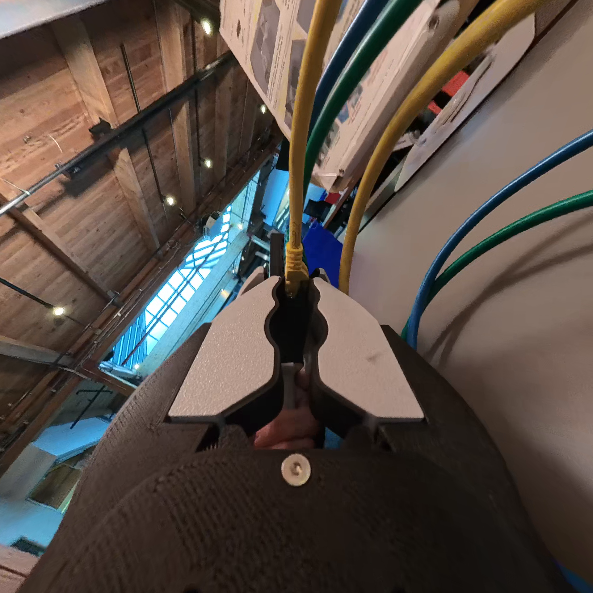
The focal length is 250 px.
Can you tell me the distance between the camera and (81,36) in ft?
6.683

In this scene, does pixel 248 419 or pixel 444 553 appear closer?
pixel 444 553

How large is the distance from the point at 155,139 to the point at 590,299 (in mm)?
4914

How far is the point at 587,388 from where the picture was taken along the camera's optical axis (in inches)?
3.31

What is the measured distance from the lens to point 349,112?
0.368 m

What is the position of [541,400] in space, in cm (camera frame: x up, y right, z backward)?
(-3.9, 9.2, -9.4)

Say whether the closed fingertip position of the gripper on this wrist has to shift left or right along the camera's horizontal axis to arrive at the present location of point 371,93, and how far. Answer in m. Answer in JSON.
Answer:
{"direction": "right", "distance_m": 0.099}

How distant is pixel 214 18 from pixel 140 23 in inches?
129.19

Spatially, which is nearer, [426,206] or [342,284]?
[342,284]

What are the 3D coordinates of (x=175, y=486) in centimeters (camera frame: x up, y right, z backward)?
(-3.6, -2.3, -4.7)

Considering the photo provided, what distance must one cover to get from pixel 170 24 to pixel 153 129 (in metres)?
1.231

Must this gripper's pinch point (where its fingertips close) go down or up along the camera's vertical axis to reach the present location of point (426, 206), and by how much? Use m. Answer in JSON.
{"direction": "up", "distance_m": 0.098}

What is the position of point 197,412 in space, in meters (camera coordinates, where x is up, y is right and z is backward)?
(-0.030, -0.026, -0.064)

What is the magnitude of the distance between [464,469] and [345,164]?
429mm

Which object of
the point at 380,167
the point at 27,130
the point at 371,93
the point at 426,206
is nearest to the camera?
the point at 380,167

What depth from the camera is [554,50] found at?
0.723 ft

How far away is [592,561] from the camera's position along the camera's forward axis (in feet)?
0.215

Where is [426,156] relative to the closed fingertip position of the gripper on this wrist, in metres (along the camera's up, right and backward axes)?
(0.212, 0.204, -0.245)

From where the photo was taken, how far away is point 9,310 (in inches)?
121.88

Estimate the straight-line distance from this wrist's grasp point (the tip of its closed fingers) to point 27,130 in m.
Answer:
3.586

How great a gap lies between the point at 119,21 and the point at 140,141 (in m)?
1.265

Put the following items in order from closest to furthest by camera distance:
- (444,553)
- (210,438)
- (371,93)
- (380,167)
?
(444,553) → (210,438) → (380,167) → (371,93)

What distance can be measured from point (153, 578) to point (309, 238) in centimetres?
47.7

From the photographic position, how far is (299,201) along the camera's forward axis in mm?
98

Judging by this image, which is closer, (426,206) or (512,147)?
(512,147)

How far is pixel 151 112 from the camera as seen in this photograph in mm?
2874

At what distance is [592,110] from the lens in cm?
14.6
